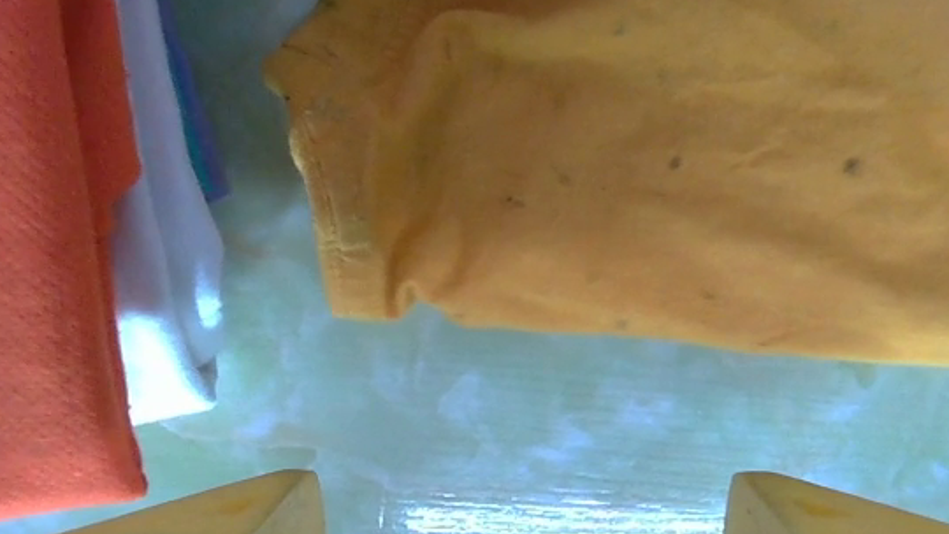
Of the mustard t-shirt seen at x=691, y=125 and the white t-shirt seen at x=167, y=283, the one with less distance to the fingertips is the white t-shirt.
The gripper's remaining advance to be level with the red-orange t-shirt seen at x=32, y=178 is 2.6 centimetres.
The lateral move that lines the hand up with the red-orange t-shirt seen at x=32, y=178 is 7.5 centimetres to the left.
To point straight at the red-orange t-shirt seen at x=32, y=178, the robot's hand shifts in its camera picture up.
